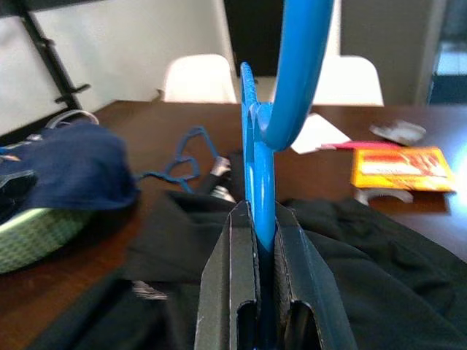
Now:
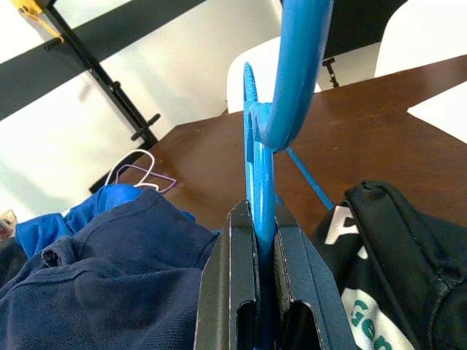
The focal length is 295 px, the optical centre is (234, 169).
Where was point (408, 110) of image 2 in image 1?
hidden
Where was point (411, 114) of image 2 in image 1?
hidden
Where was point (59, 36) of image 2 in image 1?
out of view
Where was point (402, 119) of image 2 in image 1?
hidden
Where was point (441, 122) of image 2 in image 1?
hidden
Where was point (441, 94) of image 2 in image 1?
hidden
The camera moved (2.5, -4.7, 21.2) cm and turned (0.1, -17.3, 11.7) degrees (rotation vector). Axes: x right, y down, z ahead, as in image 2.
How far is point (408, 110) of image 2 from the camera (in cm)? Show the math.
Same point in image 1: hidden, so can't triangulate
Estimated depth ≈ 36.8 cm
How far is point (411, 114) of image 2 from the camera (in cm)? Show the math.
Same point in image 1: hidden, so can't triangulate
Estimated depth ≈ 35.8 cm
